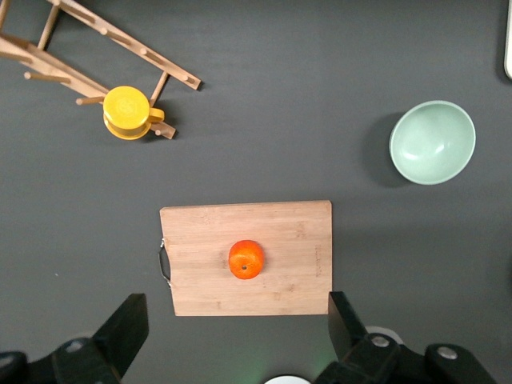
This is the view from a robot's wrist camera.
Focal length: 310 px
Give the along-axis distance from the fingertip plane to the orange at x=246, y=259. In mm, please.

386

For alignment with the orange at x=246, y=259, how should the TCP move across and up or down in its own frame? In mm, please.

11 left / 87 down

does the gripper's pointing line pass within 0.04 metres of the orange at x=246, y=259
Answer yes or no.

no

